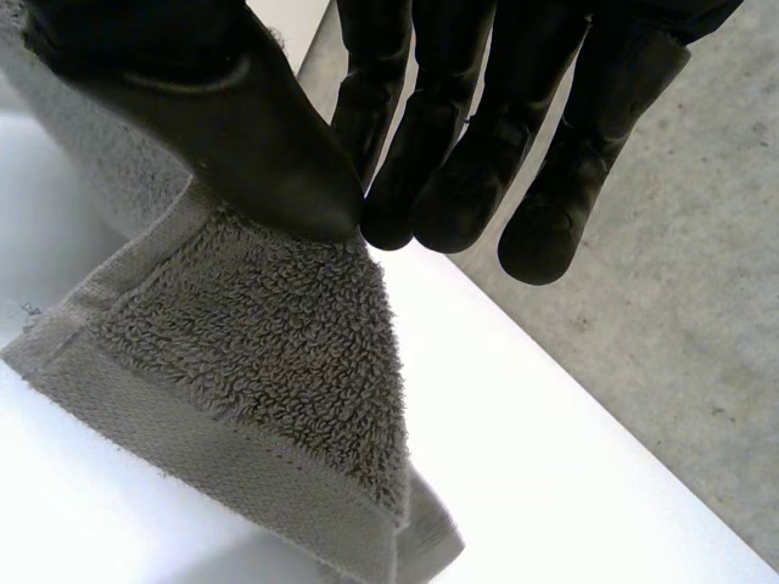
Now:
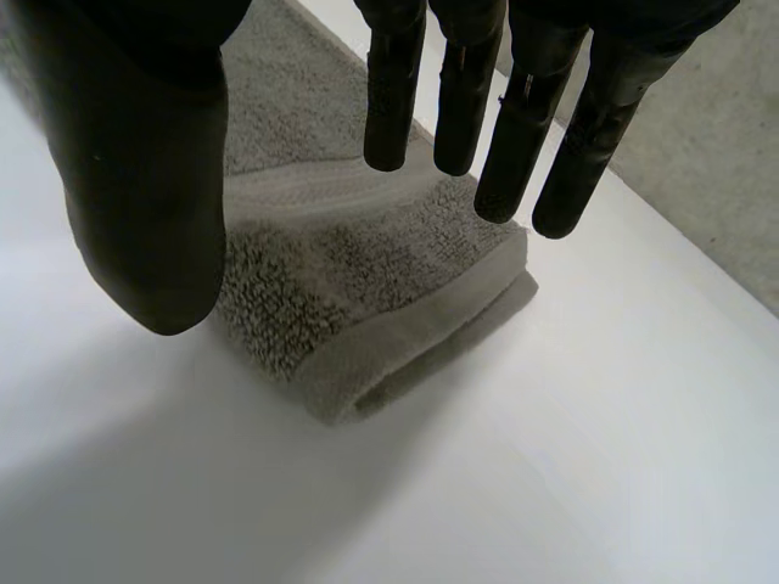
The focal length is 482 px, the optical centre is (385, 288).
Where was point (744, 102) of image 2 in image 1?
[668, 333]
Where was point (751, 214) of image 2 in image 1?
[686, 424]
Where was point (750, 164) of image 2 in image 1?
[679, 383]
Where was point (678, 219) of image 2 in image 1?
[628, 422]
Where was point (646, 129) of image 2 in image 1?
[595, 344]
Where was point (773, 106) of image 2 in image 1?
[690, 339]
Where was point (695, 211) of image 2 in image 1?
[641, 416]
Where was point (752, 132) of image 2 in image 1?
[678, 356]
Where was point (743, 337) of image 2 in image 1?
[676, 555]
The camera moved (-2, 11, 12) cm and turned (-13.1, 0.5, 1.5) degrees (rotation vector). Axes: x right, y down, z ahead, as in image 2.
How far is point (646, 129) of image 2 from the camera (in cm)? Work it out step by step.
In image 1: (595, 344)
Lens distortion: small
Without the rotation = (595, 344) rotated by (13.1, -0.5, -1.5) degrees = (590, 228)
Shift in y = 228 - 129 = 99 px
Pixels from centre = 228 - 288 = -60 px
Depth = (focal length * move down - pixels from centre * move ahead) / shift = (482 * 11 - (-60) * 12) / 99 = (5302 - (-720)) / 99 = 6022 / 99 = 60.8 cm
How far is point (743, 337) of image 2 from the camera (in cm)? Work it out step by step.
In image 1: (676, 555)
Lens distortion: small
Without the rotation = (676, 555) rotated by (13.1, -0.5, -1.5) degrees = (650, 418)
Shift in x = 650 - 743 = -93 px
Pixels from centre = 650 - 385 = 265 px
Depth = (focal length * move right - pixels from centre * move ahead) / shift = (482 * (-2) - 265 * 12) / (-93) = (-964 - 3180) / (-93) = -4144 / (-93) = 44.6 cm
